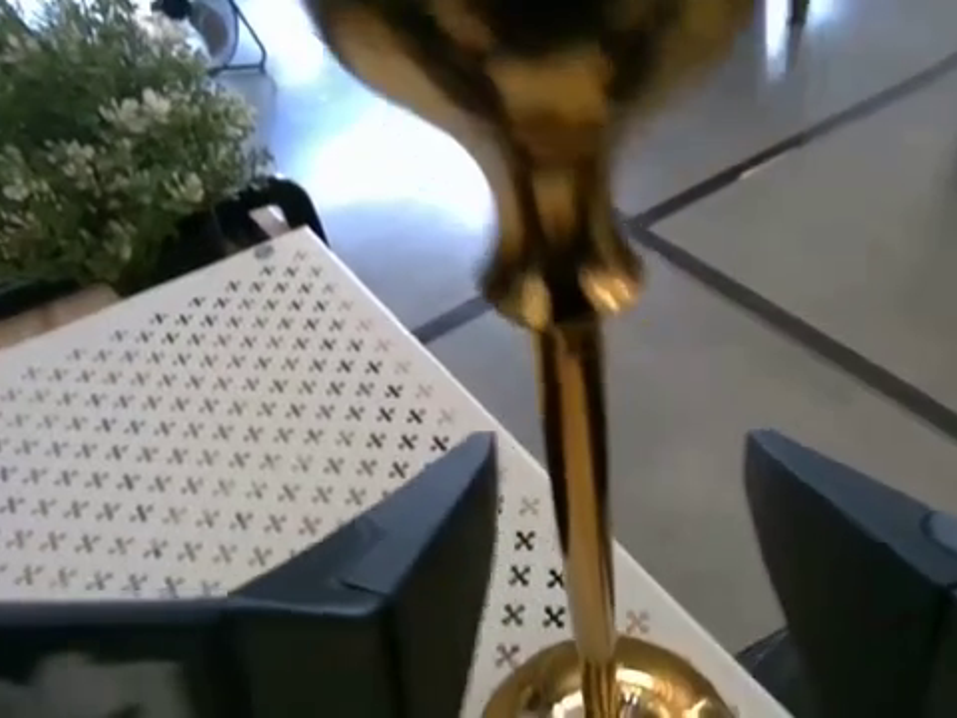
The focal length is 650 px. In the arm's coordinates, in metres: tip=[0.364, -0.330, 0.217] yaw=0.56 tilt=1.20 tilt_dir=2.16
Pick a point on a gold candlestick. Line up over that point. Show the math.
Gold candlestick: pixel (563, 342)
Going straight down, the gripper lands at: (637, 649)
Offset right in the picture: about -0.008 m
Offset up in the picture: about -0.021 m, ignoring height (the point only appears above the landing spot because of the viewpoint)
Picture right, in the arm's axes = (cos(yaw), sin(yaw)) = (cos(0.56), sin(0.56)) = (0.847, 0.531)
Picture up, in the arm's axes = (-sin(yaw), cos(yaw)) = (-0.531, 0.847)
Move = offset right * picture right + offset up * picture up = -0.008 * (0.847, 0.531) + (-0.021) * (-0.531, 0.847) = (0.004, -0.022) m
New position = tip + move = (0.364, -0.330) + (0.004, -0.022) = (0.368, -0.352) m
Distance to move = sqrt(0.004^2 + (-0.022)^2) = 0.022 m
Already lined up (within 0.02 m)? 0.022 >= 0.02, so no
